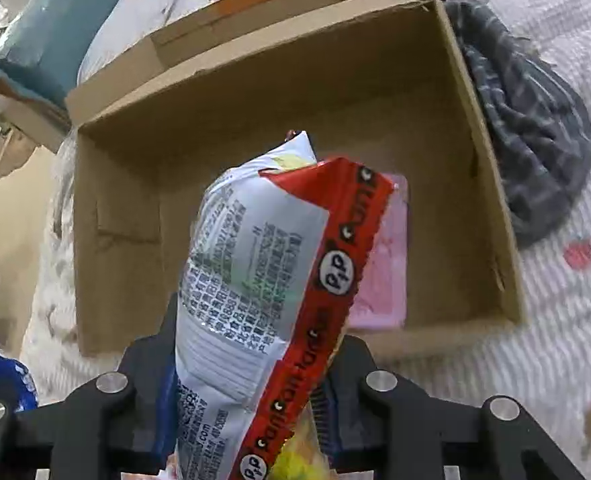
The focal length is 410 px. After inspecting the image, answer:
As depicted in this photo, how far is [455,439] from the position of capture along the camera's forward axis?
7.0cm

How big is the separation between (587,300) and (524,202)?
0.081 meters

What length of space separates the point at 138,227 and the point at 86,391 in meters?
0.297

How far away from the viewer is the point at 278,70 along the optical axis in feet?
0.848

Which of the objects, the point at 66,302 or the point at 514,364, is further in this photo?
the point at 66,302

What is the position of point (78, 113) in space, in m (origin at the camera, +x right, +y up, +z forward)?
(-0.181, 0.105, 0.301)

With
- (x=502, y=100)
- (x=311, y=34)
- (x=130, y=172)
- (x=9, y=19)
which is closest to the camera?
(x=311, y=34)

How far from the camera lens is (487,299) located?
261 mm

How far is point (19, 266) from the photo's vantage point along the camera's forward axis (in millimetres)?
1479

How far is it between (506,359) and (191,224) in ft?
0.913

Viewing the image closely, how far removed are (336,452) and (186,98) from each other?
0.264m

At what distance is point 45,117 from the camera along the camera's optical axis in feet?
1.842

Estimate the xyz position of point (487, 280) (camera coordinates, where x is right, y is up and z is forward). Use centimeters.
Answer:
(13.3, -3.0, 26.3)

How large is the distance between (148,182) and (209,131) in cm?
8.4

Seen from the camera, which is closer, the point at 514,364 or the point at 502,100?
the point at 514,364

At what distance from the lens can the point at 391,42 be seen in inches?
9.36

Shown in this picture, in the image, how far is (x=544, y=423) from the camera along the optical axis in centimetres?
19.8

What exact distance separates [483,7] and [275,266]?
0.312 m

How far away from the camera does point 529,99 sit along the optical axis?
0.246m

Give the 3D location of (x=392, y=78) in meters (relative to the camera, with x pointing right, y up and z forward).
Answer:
(0.074, 0.116, 0.283)

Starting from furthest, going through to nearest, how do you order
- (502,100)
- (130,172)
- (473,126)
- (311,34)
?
(130,172), (502,100), (311,34), (473,126)

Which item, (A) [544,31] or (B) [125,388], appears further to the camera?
(A) [544,31]

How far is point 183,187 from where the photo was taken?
373 mm
